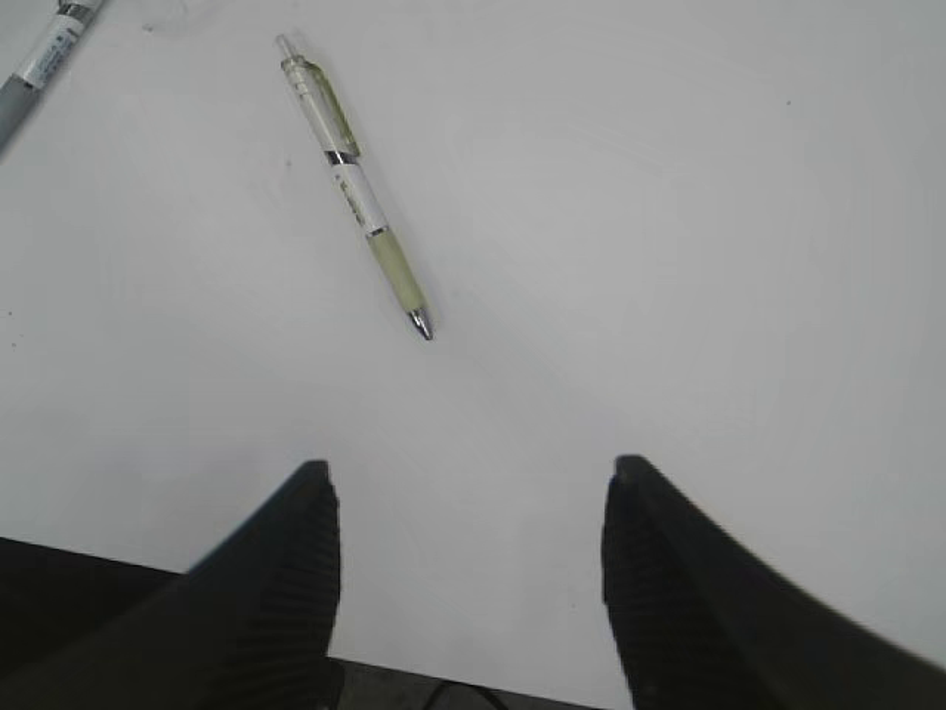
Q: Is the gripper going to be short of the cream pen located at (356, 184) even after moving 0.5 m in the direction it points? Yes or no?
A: no
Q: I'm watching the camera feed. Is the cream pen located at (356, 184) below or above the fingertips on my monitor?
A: above
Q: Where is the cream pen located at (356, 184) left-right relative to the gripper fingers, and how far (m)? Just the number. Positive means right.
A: -0.046
